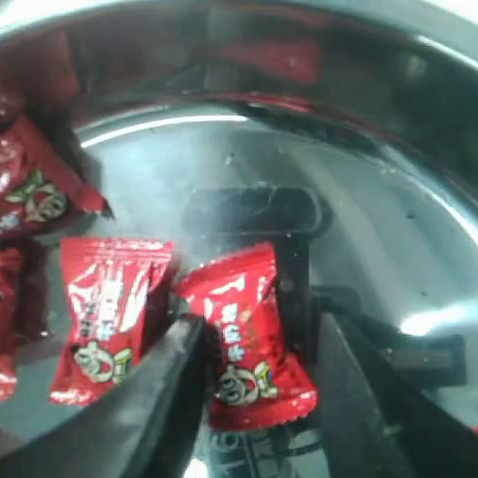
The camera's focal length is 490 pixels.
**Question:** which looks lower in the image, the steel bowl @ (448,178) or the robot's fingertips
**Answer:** The robot's fingertips.

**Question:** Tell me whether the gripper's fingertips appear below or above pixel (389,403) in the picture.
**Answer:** Above.

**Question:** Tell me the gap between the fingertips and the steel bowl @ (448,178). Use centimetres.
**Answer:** Approx. 6.3 cm.

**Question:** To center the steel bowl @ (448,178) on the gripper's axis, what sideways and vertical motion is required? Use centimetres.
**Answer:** 4.7 cm to the right, 3.7 cm up.

